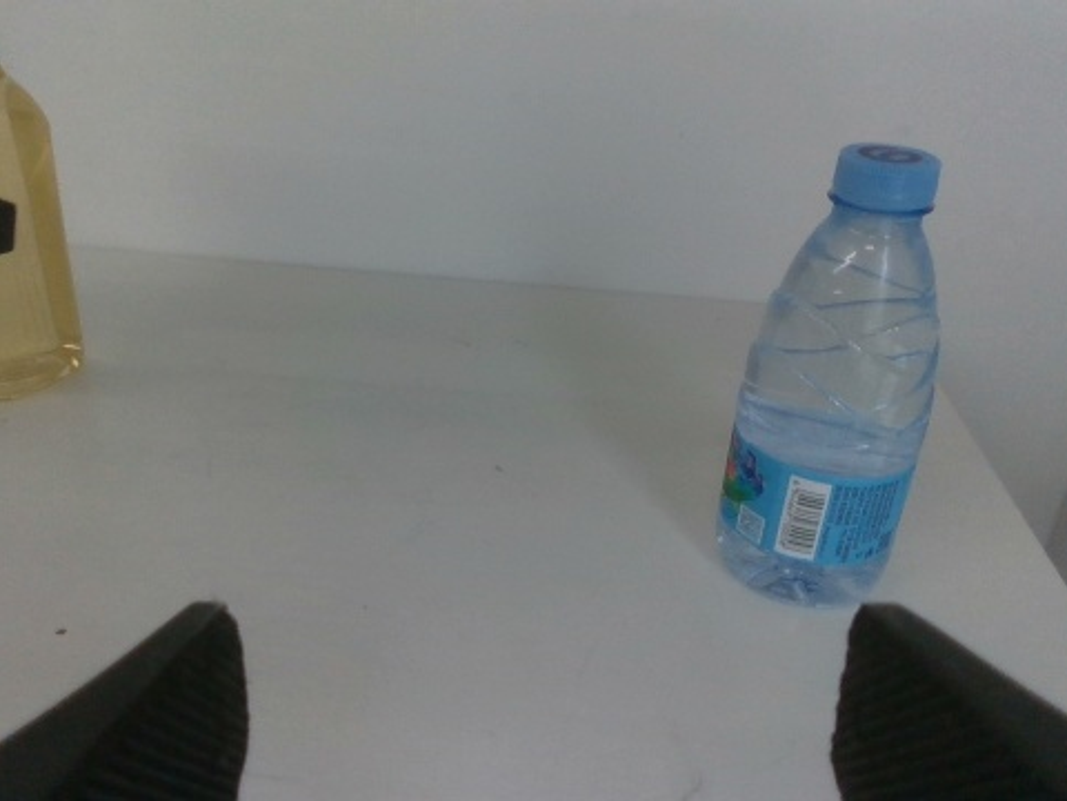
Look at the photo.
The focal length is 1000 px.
If a camera held a short fixed distance away must tile images to capture a whole object, which of the blue cap at column 888, row 174 or the bottle at column 839, row 379 would need more tiles?
=> the bottle
Which would be less likely to stick out past the edges of a small coaster if placed on it, the blue cap at column 888, row 174 or the bottle at column 839, row 379?
=> the blue cap
Hit the bottle at column 839, row 379 from its left side, as seen in the image: would it move toward the picture's middle?
=> no
If the camera were level and pointing due south, would the blue cap at column 888, row 174 be toward the east or west?
=> west
Which way should the bottle at column 839, row 379 slide to reach the nearer side edge of the photo, left or right?
=> right
